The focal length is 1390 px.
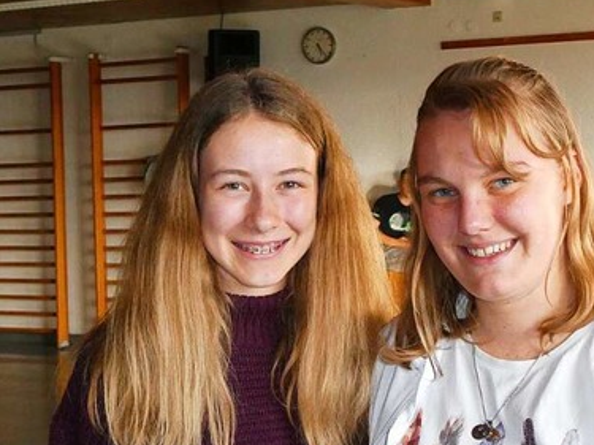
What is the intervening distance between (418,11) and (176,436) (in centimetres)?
1031

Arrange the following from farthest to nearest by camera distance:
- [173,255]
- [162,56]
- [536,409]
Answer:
[162,56], [173,255], [536,409]

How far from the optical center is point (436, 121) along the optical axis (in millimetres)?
1642

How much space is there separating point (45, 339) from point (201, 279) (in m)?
12.0

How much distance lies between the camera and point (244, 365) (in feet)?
6.12

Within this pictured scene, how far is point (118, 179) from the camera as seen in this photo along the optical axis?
522 inches

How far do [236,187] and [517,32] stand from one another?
388 inches

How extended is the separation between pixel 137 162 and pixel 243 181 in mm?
11470

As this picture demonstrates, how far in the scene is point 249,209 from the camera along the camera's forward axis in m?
1.81

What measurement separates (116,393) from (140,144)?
11447 millimetres

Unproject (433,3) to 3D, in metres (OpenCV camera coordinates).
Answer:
(1.15, -1.84, 11.75)

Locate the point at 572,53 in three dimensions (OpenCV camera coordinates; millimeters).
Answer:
(2206, -1359, 11096)

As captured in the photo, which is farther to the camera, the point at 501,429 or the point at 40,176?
the point at 40,176

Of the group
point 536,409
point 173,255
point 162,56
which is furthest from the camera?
point 162,56

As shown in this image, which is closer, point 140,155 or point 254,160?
point 254,160

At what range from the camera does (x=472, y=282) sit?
5.31ft

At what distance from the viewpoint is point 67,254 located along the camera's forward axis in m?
13.5

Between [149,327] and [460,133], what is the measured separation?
495 millimetres

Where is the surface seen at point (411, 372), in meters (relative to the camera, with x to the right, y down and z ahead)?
(0.14, 0.19, 1.71)

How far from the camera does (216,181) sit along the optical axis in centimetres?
182

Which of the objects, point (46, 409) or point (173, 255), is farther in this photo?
point (46, 409)

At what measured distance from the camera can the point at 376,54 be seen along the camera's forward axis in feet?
39.5

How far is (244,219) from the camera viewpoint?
1.81m
